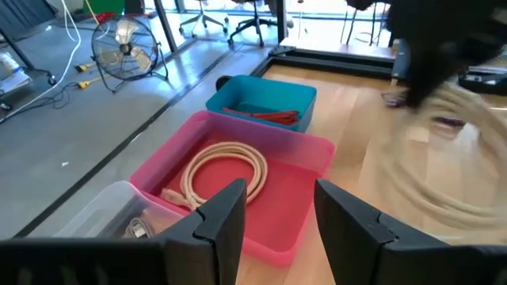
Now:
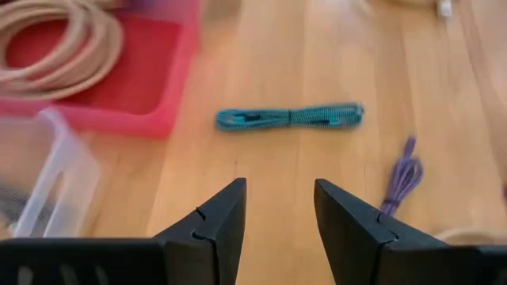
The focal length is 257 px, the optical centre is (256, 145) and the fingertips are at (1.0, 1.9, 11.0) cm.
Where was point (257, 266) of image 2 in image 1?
out of view
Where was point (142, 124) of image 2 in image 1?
[276, 257]
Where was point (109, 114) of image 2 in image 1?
[255, 244]
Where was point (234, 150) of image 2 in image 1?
out of view
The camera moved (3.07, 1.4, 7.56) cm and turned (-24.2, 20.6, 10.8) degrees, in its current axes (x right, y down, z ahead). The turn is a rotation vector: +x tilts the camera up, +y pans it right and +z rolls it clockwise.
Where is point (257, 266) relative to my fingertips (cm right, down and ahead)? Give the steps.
Match in image 1: out of view, so can't triangulate
Depth ≈ 23.8 cm
Right of the camera = (x − centre x) × depth / focal length = (257 − 256) × 23.8 / 257 = 0.1 cm
Down from the camera = (y − centre y) × depth / focal length = (266 − 145) × 23.8 / 257 = 11.2 cm
Offset = (right, down, depth) − fingertips = (0.1, 11.2, 23.8) − (1.0, 1.9, 11.0) = (-0.9, 9.3, 12.8) cm
Between the fingers? no
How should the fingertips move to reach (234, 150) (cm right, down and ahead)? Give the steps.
Match in image 1: out of view, so can't triangulate
Depth ≈ 27.9 cm
Right of the camera = (x − centre x) × depth / focal length = (234 − 256) × 27.9 / 257 = -2.4 cm
Down from the camera = (y − centre y) × depth / focal length = (150 − 145) × 27.9 / 257 = 0.5 cm
Offset = (right, down, depth) − fingertips = (-2.4, 0.5, 27.9) − (1.0, 1.9, 11.0) = (-3.4, -1.4, 16.9) cm
Between the fingers? no
